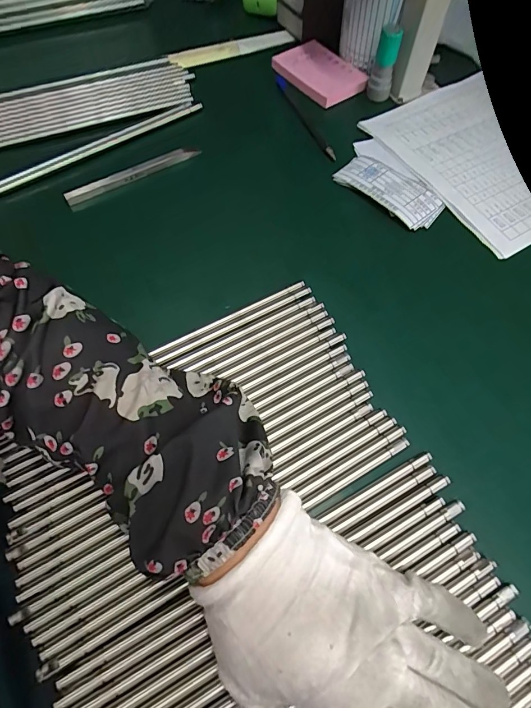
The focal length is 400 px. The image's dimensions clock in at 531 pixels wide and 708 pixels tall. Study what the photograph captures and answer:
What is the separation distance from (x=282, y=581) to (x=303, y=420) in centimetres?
11.0

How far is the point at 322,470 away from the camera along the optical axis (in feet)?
0.865

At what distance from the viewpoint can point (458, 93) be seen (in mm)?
455

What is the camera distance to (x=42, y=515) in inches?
9.61

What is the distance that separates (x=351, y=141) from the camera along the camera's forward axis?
0.415 m

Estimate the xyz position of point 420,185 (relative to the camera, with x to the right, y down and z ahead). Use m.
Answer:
(0.148, -0.161, 0.386)

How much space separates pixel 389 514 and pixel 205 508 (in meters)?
0.131

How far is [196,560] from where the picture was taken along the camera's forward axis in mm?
183

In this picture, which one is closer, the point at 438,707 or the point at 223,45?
the point at 438,707

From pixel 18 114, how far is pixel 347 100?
1.181ft

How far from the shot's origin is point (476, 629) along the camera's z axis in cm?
21.9

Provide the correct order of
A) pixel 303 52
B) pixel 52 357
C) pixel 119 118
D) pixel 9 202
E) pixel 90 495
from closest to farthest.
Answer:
pixel 52 357
pixel 90 495
pixel 9 202
pixel 119 118
pixel 303 52

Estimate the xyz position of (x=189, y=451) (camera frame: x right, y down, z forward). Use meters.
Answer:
(-0.035, 0.045, 0.189)

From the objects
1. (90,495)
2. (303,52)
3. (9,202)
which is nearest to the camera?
(90,495)

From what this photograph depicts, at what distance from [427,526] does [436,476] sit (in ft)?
0.105

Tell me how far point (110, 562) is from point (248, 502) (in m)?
0.106

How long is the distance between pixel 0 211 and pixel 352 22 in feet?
1.355

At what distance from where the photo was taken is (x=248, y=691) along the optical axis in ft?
0.601

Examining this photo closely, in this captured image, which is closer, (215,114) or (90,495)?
(90,495)

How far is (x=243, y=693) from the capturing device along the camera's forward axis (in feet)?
0.605

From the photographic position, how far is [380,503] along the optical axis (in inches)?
10.03

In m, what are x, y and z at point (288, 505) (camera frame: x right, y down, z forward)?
(0.011, 0.076, 0.204)
